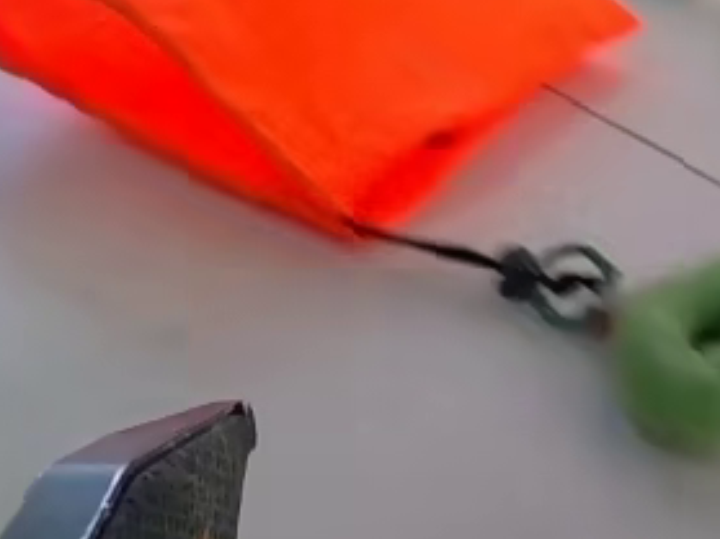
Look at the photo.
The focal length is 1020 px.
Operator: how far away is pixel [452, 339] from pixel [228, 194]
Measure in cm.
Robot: Roughly 8.2 cm.
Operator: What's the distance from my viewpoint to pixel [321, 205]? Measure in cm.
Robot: The camera is 28.3 cm from pixel [321, 205].
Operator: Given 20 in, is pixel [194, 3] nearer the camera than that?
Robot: Yes.
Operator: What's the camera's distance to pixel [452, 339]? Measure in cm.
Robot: Roughly 26.0 cm from the viewpoint.
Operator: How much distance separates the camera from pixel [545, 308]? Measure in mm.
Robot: Pixel [545, 308] sits about 266 mm away.
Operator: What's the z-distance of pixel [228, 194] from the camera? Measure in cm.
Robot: Around 30.0 cm.
